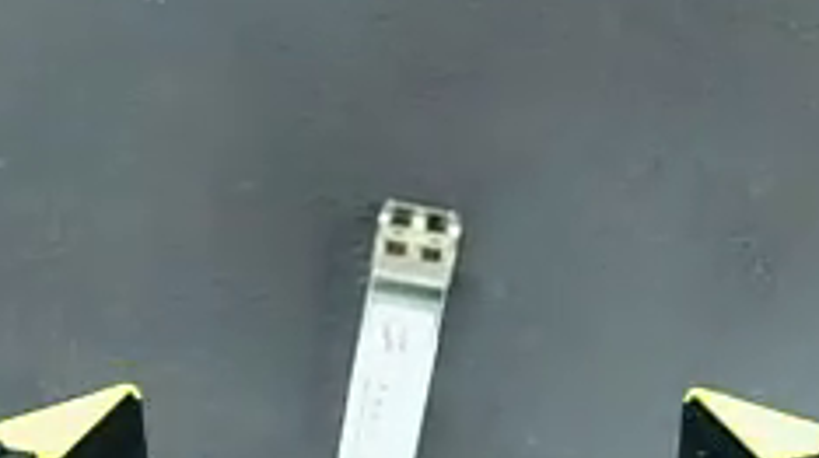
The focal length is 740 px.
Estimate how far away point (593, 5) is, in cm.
13.3
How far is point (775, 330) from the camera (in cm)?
13.0
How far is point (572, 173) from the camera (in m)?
0.131
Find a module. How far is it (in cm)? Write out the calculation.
Location: (397, 351)
Opposite edges: (353, 345), (436, 360)
Size in pixels = sqrt((436 - 353)^2 + (360 - 345)^2) = 84 px
Physical size ≈ 1.4 cm
Distance = focal length * physical size / size in pixels = 740 * 1.4 / 84 = 12.3 cm
